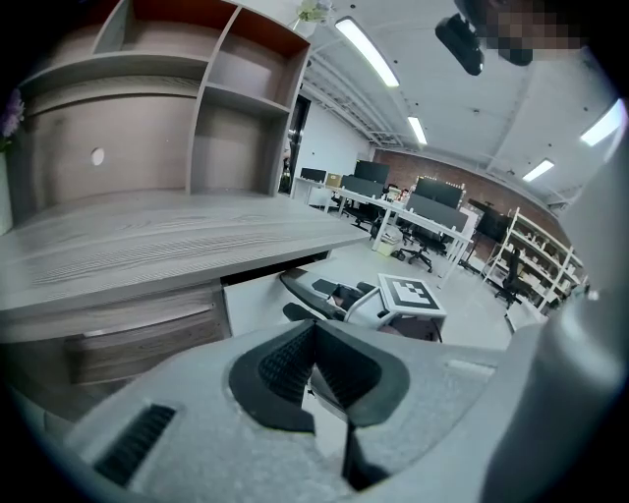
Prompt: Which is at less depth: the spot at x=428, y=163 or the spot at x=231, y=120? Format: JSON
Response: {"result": "spot at x=231, y=120"}

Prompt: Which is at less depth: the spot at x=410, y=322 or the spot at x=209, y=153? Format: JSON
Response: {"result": "spot at x=410, y=322"}

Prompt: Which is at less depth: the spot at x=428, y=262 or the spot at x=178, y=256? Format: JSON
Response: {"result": "spot at x=178, y=256"}

